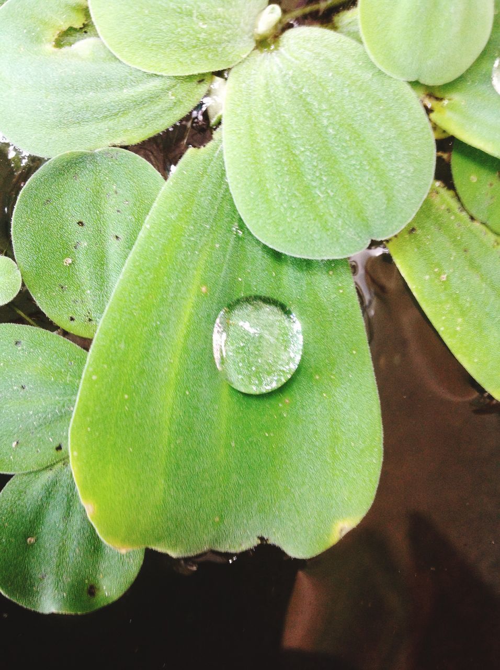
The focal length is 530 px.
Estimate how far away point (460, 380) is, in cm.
8.8
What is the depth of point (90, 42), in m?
0.075
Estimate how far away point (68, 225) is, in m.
0.075
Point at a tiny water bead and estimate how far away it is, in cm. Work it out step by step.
Position in the image: (257, 344)
Edge pixels: (255, 296), (259, 393)
Apparent size = sqrt((259 - 255)**2 + (393 - 296)**2) = 97 px
Physical size ~ 1.2 cm
Depth = focal length * physical size / apparent size = 530 * 1.2 / 97 = 6.6 cm
